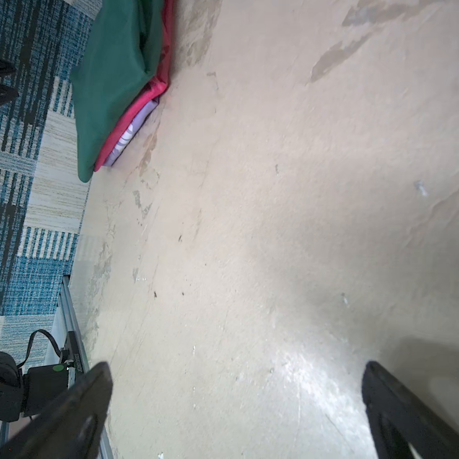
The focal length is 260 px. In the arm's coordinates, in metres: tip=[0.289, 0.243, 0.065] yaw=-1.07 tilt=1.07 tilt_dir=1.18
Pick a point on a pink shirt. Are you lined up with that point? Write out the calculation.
Pink shirt: pixel (157, 85)
Where the gripper would land if lowered straight down: (308, 357)
Error right in the picture: about -0.169 m
Error up in the picture: about 0.259 m
Picture right, in the arm's axes = (cos(yaw), sin(yaw)) = (cos(-1.07), sin(-1.07)) = (0.480, -0.877)
Picture up, in the arm's axes = (-sin(yaw), cos(yaw)) = (0.877, 0.480)
Move = error right * picture right + error up * picture up = -0.169 * (0.480, -0.877) + 0.259 * (0.877, 0.480) = (0.146, 0.273) m
Goal = tip + move = (0.289, 0.243) + (0.146, 0.273) = (0.435, 0.516) m
Length of the move = sqrt(0.146^2 + 0.273^2) = 0.310 m
Lined up (within 0.02 m)? 0.310 >= 0.02, so no
